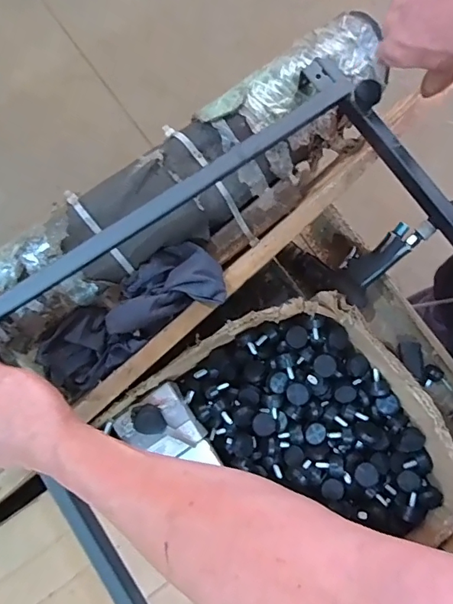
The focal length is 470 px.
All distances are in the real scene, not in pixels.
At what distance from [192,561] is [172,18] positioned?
178.3cm

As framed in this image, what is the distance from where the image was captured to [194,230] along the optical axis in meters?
0.548

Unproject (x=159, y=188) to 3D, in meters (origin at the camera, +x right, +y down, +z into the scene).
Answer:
(-0.072, -0.128, 0.530)

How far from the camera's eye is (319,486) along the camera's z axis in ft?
1.930

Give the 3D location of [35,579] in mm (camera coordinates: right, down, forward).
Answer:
(-200, 294, 509)

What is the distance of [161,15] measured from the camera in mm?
1647

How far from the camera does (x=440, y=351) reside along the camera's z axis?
0.678 metres

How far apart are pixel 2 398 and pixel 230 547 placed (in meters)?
0.225

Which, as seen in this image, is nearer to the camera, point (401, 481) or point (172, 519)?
point (172, 519)

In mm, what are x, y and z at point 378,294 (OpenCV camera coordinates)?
(247, -13, 738)

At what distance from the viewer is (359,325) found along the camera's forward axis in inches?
21.29

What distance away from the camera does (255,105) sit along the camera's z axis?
54.8cm

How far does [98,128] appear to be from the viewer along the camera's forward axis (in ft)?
5.990

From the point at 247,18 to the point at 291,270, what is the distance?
4.184 ft

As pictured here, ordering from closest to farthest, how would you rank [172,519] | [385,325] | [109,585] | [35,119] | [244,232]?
[172,519], [109,585], [244,232], [385,325], [35,119]

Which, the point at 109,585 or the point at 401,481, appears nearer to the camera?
the point at 109,585

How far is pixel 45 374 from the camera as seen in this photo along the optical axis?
21.19 inches

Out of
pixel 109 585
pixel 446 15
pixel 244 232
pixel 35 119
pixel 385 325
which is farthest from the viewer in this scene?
pixel 35 119

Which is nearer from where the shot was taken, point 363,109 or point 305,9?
point 363,109

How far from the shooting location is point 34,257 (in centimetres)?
52.2

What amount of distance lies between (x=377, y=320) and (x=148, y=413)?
38.8cm

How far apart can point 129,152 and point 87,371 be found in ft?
4.913

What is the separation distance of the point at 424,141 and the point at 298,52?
3.916ft
